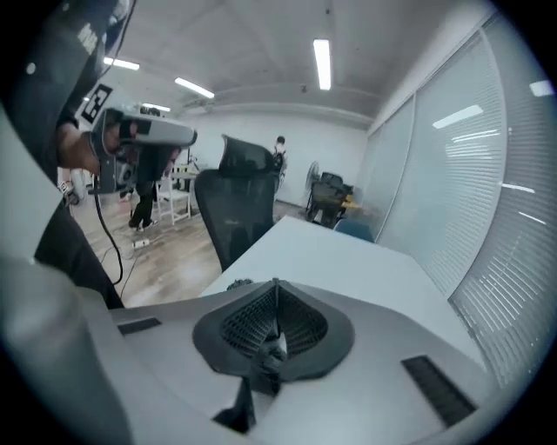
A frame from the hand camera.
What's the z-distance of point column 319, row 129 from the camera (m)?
Roughly 2.972 m from the viewpoint.
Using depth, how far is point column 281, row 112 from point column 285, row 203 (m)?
Looks like 2.703 m.
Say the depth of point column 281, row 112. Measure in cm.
Depth: 312.9 cm.
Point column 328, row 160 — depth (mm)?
3148 mm from the camera.
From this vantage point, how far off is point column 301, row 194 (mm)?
Maybe 3668 mm.
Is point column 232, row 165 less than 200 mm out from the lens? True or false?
False.
